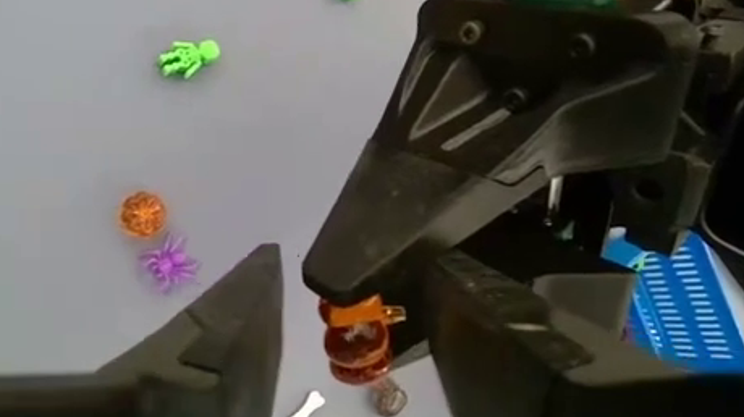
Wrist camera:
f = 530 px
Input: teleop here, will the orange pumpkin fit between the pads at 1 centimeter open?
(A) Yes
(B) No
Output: B
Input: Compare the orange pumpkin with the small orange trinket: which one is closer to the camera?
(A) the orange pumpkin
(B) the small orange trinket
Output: B
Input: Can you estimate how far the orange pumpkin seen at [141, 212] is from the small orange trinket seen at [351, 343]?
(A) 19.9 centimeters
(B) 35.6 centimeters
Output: A
